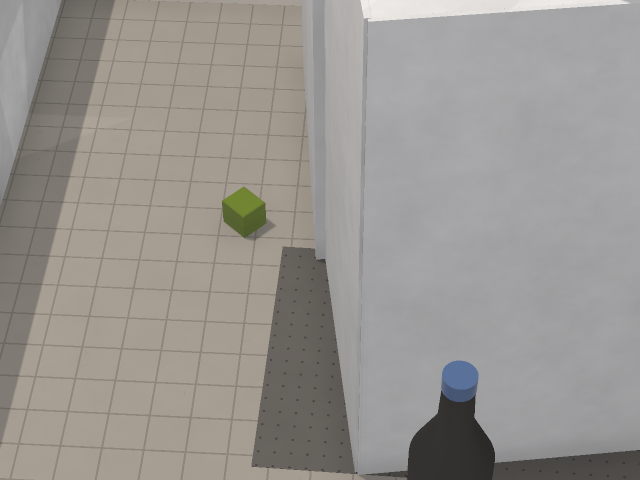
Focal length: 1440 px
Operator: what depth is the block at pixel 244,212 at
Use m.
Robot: 1.67
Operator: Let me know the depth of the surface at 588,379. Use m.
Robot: 1.39
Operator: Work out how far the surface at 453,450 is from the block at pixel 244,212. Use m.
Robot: 0.53
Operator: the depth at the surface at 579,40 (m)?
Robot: 1.07
